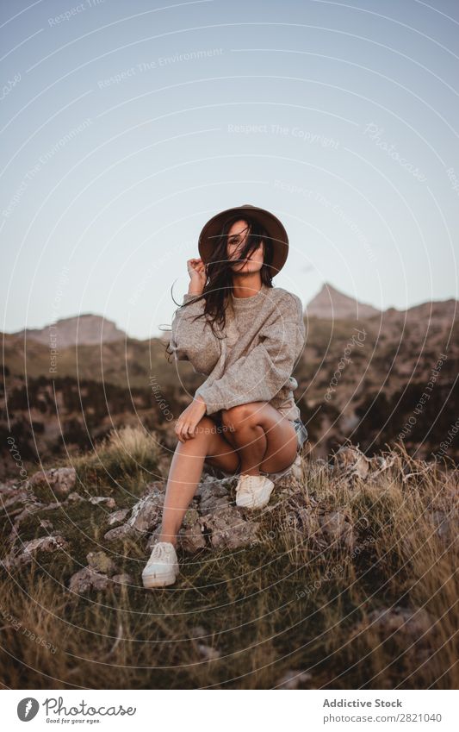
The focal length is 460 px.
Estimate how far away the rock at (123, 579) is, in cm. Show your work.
Endpoints: (111, 578), (132, 578)
Physical span: about 13.9 cm
Span in pixels = 132 - 111 = 21 px
Distance from the camera = focal length * physical span / span in pixels = 460 * 13.9 / 21 = 304.5 cm
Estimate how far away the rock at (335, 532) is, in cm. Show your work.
Endpoints: (339, 511), (339, 545)
Physical span: about 22.3 cm
Span in pixels = 545 - 511 = 34 px
Distance from the camera = focal length * physical span / span in pixels = 460 * 22.3 / 34 = 301.7 cm
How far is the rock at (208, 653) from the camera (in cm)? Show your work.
Endpoints: (197, 647), (220, 656)
Physical span: about 11.9 cm
Span in pixels = sqrt((220 - 197)^2 + (656 - 647)^2) = 25 px
Distance from the camera = focal length * physical span / span in pixels = 460 * 11.9 / 25 = 219.0 cm
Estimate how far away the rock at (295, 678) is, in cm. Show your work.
Endpoints: (277, 681), (311, 681)
Physical span: about 15.4 cm
Span in pixels = 311 - 277 = 34 px
Distance from the camera = focal length * physical span / span in pixels = 460 * 15.4 / 34 = 208.4 cm
